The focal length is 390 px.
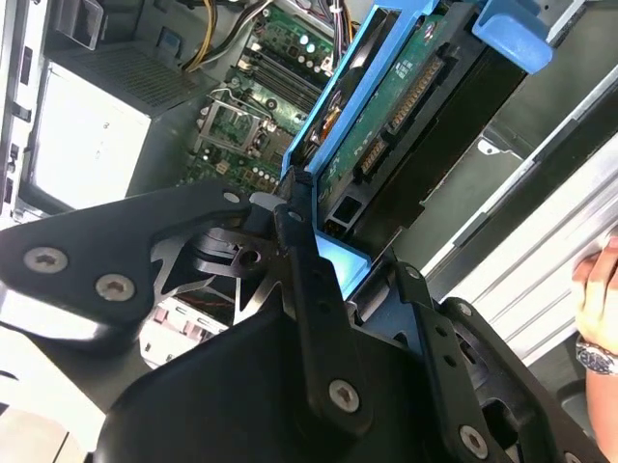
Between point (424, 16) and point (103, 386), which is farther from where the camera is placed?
point (424, 16)

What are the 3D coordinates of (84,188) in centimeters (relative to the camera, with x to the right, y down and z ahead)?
(-18.4, -3.4, 31.3)

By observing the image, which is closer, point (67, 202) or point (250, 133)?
point (67, 202)

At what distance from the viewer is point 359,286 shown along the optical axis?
0.134 m

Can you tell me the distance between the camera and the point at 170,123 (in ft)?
1.054

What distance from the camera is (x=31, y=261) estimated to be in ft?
0.211

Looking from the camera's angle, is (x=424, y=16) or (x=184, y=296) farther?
(x=184, y=296)

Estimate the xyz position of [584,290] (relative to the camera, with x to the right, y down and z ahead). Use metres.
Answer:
(0.328, 0.072, 0.447)

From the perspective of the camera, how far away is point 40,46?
251 millimetres

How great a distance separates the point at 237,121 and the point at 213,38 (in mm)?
81

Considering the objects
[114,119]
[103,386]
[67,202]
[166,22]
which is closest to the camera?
[103,386]

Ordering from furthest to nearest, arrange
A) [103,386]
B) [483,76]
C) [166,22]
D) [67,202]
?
[166,22], [67,202], [483,76], [103,386]

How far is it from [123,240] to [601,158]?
47.6 cm

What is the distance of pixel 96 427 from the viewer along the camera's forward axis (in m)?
0.060

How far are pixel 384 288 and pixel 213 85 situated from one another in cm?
33.2

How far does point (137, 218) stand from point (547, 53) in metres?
0.108

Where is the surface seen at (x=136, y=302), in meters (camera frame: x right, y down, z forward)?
(-0.030, 0.013, 0.067)

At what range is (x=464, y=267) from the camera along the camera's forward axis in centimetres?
28.1

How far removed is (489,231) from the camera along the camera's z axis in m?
0.266

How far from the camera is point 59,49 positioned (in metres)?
0.272

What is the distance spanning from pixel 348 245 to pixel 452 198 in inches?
10.31

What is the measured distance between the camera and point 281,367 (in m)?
0.072

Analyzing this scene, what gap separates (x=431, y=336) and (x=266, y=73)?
34.4 cm
